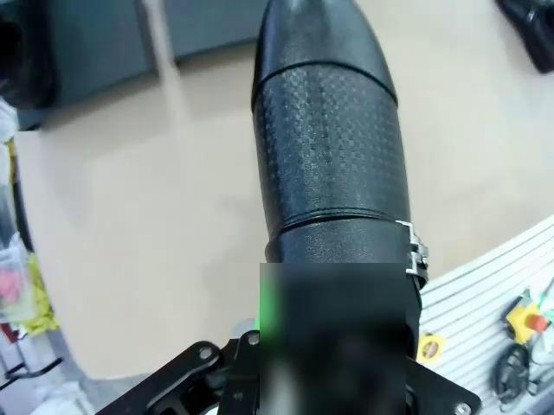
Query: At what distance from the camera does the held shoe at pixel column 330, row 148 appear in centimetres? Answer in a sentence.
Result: The estimated depth of the held shoe at pixel column 330, row 148 from the camera is 12.1 centimetres.
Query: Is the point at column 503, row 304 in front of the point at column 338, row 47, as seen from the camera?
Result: No.
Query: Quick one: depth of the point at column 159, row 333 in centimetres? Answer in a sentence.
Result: The point at column 159, row 333 is at a depth of 38.3 centimetres.
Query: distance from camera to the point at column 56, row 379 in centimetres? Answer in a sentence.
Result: Along the camera's viewing axis, the point at column 56, row 379 is 121.0 centimetres out.
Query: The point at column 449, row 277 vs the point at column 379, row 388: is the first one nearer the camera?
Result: No.
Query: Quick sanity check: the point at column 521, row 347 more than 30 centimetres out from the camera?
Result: Yes.
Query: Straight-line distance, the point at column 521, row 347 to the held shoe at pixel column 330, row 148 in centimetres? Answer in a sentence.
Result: The distance of the point at column 521, row 347 from the held shoe at pixel column 330, row 148 is about 80.2 centimetres.
